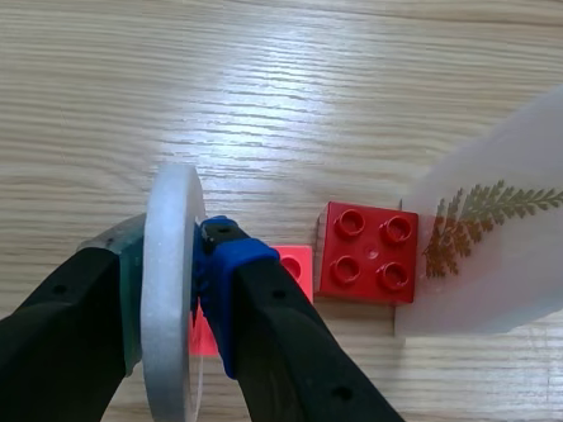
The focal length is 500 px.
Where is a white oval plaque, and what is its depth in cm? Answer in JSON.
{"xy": [553, 174], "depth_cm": 10.6}
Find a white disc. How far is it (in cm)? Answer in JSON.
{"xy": [169, 207], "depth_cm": 10.0}
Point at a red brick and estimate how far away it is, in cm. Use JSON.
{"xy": [368, 254], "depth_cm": 17.3}
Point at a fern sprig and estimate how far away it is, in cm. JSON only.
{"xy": [482, 217], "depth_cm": 13.0}
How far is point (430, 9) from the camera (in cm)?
22.9
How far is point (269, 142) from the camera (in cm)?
20.5
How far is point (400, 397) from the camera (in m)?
0.185
